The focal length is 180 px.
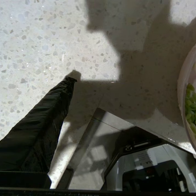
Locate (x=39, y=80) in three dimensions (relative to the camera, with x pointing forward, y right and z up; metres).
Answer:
(0.177, -0.054, 0.017)

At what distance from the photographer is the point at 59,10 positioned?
163 mm

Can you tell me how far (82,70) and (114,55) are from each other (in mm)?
33

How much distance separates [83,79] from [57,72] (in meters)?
0.025

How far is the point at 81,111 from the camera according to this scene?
0.180 m

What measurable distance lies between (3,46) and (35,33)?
3.2 centimetres

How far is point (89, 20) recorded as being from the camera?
161 millimetres

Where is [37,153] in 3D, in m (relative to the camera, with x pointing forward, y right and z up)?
(0.080, -0.026, -0.024)

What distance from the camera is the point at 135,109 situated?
17.3 cm

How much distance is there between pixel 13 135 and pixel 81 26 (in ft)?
0.379

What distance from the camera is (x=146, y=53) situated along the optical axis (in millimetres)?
161

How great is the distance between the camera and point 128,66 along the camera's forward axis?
166mm

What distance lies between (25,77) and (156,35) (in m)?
0.128

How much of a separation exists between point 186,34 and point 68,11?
10.8 cm

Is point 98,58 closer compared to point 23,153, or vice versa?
point 23,153

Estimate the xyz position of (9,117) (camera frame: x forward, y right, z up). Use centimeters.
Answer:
(18.7, -8.6, -1.9)

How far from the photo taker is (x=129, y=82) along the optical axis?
0.554ft

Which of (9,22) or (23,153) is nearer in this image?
(23,153)

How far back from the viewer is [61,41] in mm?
168

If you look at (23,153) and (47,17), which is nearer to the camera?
(23,153)

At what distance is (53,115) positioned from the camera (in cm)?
9.9
